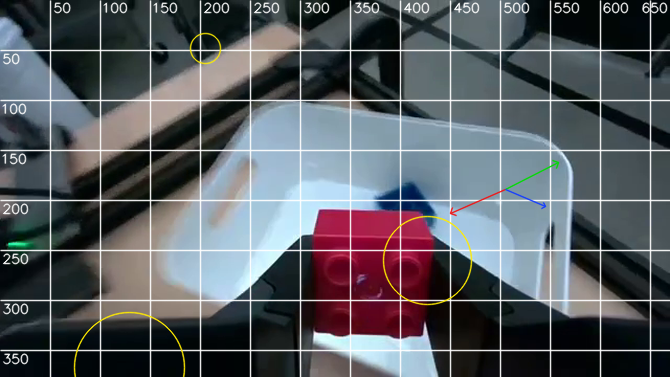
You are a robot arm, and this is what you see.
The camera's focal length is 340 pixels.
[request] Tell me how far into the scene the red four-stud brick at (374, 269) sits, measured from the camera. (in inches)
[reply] about 3.3 inches
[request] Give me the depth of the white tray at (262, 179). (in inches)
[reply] about 10.1 inches
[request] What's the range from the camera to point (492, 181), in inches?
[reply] about 8.6 inches
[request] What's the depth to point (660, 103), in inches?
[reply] about 50.3 inches
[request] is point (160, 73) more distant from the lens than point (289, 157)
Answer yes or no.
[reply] yes
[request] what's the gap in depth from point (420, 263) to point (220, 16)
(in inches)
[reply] about 64.3 inches
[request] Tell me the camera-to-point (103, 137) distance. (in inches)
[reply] about 15.7 inches
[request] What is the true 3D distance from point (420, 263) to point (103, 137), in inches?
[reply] about 17.5 inches
